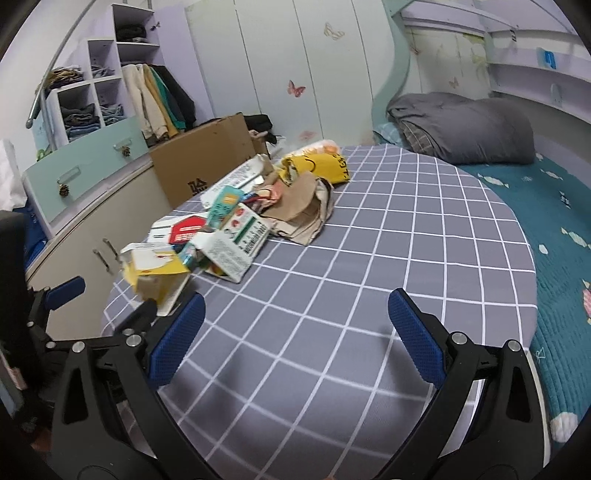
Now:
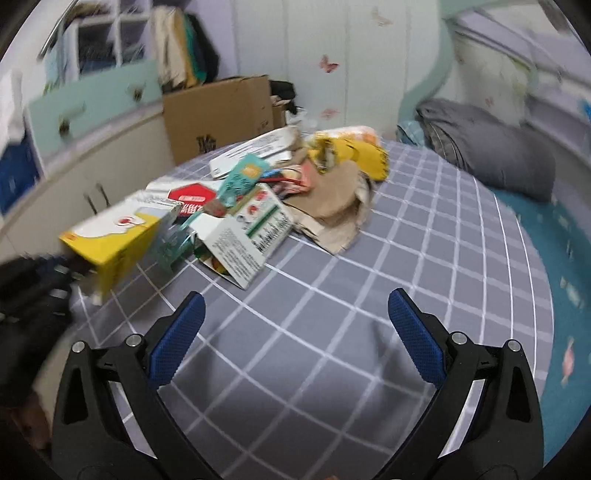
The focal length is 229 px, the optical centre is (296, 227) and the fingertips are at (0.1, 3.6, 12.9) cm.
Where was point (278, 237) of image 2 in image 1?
[259, 241]
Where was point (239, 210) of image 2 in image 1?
[225, 224]
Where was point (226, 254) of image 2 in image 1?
[219, 257]
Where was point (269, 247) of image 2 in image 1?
[253, 249]
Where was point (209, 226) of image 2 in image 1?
[204, 239]
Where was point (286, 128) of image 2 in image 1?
[256, 157]
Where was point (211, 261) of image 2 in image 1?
[212, 268]
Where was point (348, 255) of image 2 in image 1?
[316, 243]
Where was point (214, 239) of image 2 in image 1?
[209, 247]
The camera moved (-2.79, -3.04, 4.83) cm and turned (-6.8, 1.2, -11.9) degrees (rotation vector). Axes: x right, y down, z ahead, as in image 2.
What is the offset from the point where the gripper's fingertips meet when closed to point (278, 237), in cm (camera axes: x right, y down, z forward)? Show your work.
Same point in image 1: (259, 241)
Lens distortion: small
Without the rotation = (259, 241) rotated by (6.8, -1.2, 11.9) degrees = (255, 206)
Parallax in y = 206 - 237 = -31 px
Pixels from centre = 206 - 227 = -21 px
Depth = (focal length · move down - pixels from centre · move ahead) / parallax = (229 · (-3.04) - (-21) · 4.83) / (-31) = (-696.16 - (-101.43)) / (-31) = -594.73 / (-31) = 19.2 cm
Right of the camera = (x - centre x) · depth / focal length = (278 - 296) · 19.2 / 229 = -1.5 cm
Down from the camera = (y - centre y) · depth / focal length = (237 - 227) · 19.2 / 229 = 0.8 cm
From the fingertips = (right, down, depth) - fingertips = (-1.5, 0.8, 19.2) - (0.1, 3.6, 12.9) = (-1.6, -2.8, 6.3) cm
Would the fingertips close on that exact spot? no
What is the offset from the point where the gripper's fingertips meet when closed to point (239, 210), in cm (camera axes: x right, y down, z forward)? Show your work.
Same point in image 1: (225, 224)
Lens distortion: small
Without the rotation = (225, 224) rotated by (6.8, -1.2, 11.9) degrees = (224, 181)
Parallax in y = 181 - 210 = -29 px
Pixels from centre = 181 - 227 = -46 px
Depth = (focal length · move down - pixels from centre · move ahead) / parallax = (229 · (-3.04) - (-46) · 4.83) / (-29) = (-696.16 - (-222.18)) / (-29) = -473.98 / (-29) = 16.3 cm
Right of the camera = (x - centre x) · depth / focal length = (239 - 296) · 16.3 / 229 = -4.1 cm
Down from the camera = (y - centre y) · depth / focal length = (210 - 227) · 16.3 / 229 = -1.2 cm
From the fingertips = (right, down, depth) - fingertips = (-4.1, -1.2, 16.3) - (0.1, 3.6, 12.9) = (-4.2, -4.8, 3.4) cm
Would the fingertips close on that exact spot? no
